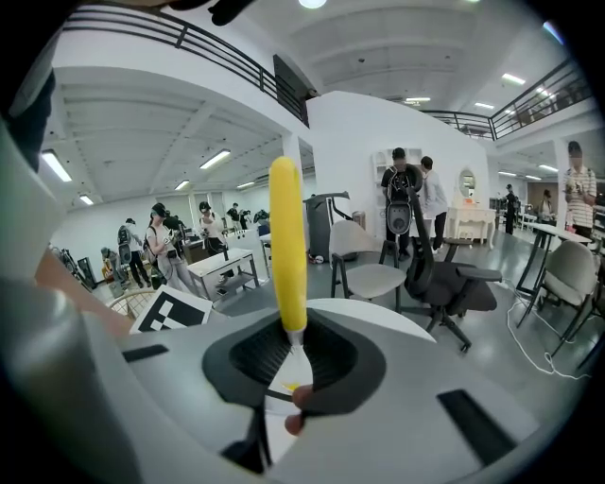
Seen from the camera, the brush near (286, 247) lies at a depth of 76 mm.
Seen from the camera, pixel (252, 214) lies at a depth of 6299 mm.
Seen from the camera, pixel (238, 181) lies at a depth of 5478 mm.
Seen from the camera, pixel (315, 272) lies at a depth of 1966 mm.
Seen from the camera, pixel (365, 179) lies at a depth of 2577 mm.
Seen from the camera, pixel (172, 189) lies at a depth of 4409 mm.
